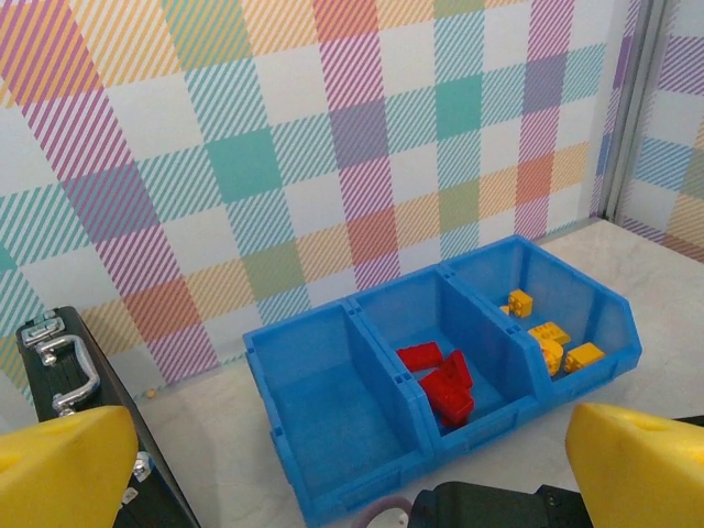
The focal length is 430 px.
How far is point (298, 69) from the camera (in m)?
0.561
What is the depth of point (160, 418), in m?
0.624
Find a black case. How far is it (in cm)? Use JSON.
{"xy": [67, 365], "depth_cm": 42.0}
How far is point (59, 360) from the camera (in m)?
0.428
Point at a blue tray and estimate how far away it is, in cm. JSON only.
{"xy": [358, 431], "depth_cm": 56.2}
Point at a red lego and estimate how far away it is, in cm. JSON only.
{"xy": [453, 367], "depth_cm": 60.1}
